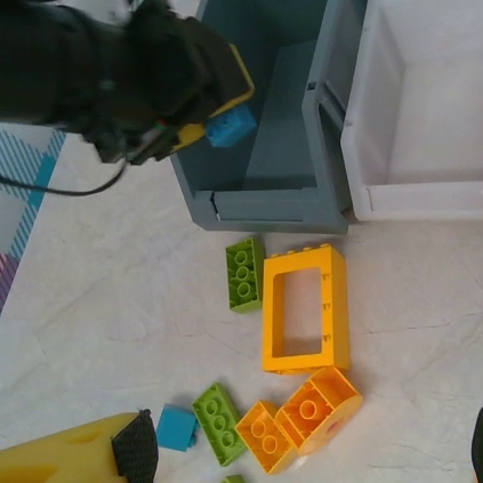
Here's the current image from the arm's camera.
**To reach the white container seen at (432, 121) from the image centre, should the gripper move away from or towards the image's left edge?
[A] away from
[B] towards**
A

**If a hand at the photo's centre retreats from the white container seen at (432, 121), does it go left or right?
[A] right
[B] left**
B

